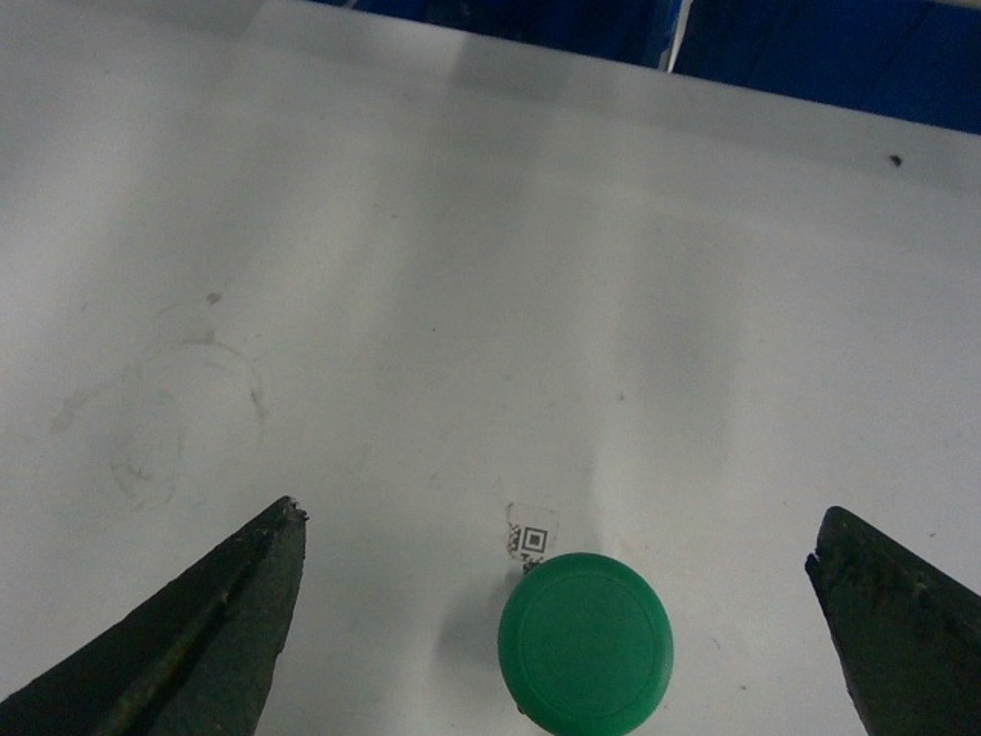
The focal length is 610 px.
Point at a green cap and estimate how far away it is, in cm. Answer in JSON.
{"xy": [586, 641], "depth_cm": 13.0}
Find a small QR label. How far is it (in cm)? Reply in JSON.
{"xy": [532, 537], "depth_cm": 21.1}
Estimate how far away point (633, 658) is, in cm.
12.8
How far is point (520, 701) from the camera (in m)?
0.13
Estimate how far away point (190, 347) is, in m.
0.24
